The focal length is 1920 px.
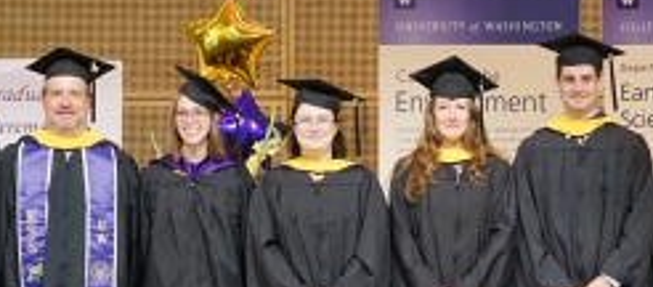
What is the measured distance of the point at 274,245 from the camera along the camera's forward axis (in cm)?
647

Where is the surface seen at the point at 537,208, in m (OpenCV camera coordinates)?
(0.72, 0.22, 6.50)

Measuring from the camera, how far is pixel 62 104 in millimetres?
6532

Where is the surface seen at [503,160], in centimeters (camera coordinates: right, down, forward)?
(61, 6, 656)

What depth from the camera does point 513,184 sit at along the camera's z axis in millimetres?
6523

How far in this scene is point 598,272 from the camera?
6.42 metres

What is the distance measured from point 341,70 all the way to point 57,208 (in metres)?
2.69

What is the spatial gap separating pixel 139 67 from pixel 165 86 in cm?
15

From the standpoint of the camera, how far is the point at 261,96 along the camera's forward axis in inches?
351

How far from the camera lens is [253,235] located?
6466 mm

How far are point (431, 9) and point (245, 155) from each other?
38.8 inches

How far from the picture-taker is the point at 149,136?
9.03 meters

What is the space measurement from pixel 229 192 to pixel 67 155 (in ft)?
1.83

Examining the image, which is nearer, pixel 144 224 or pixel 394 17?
pixel 144 224

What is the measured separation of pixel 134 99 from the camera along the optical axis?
8.99 meters

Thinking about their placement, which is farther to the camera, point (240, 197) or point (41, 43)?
point (41, 43)

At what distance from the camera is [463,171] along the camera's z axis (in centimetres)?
651

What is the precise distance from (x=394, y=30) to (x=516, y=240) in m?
1.55

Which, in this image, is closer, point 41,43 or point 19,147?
point 19,147

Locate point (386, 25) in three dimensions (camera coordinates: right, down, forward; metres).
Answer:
(0.24, -0.48, 7.77)

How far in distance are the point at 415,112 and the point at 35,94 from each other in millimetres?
1673
